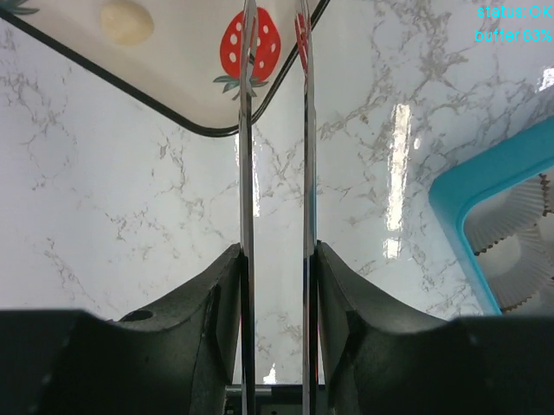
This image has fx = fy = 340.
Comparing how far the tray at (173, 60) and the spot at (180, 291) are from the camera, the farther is the tray at (173, 60).
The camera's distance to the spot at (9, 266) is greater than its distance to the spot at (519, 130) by 2.8 inches.
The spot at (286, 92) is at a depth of 10.3 inches.
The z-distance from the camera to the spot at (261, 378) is 15.2 inches.
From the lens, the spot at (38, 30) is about 9.4 inches away.
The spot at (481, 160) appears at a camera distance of 10.4 inches.
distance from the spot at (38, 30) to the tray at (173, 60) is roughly 3.7 inches
